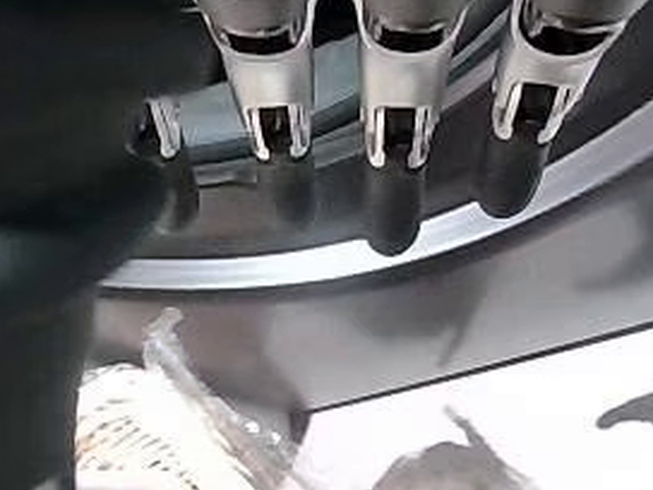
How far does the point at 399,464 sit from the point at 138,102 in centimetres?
55.5

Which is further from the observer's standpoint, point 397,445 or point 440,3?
point 397,445

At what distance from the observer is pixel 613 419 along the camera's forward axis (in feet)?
1.676

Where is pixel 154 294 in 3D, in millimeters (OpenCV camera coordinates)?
(-92, 26, 405)

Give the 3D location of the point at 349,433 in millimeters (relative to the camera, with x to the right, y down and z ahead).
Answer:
(20, 156, 617)

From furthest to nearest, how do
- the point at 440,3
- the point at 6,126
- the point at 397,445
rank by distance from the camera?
the point at 397,445 → the point at 440,3 → the point at 6,126

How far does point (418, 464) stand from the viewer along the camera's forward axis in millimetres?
573

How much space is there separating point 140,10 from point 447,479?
542mm

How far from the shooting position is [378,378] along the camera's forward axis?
56.4 centimetres

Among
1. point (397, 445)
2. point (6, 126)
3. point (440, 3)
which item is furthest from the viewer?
point (397, 445)

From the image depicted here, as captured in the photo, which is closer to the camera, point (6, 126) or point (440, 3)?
point (6, 126)

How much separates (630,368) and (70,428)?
50.9cm

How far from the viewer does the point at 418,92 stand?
0.153 metres

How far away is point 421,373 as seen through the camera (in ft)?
1.825

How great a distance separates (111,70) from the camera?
6.0cm

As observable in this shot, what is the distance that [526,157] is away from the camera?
16.4cm

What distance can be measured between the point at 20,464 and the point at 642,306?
1.536 feet

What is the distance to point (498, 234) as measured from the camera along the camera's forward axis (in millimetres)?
374

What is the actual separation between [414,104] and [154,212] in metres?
0.096

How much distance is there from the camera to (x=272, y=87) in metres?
0.152

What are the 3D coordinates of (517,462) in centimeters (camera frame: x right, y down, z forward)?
(13.8, 15.5, 53.3)

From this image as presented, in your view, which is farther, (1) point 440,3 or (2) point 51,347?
(1) point 440,3

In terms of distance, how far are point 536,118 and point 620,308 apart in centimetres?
35.9
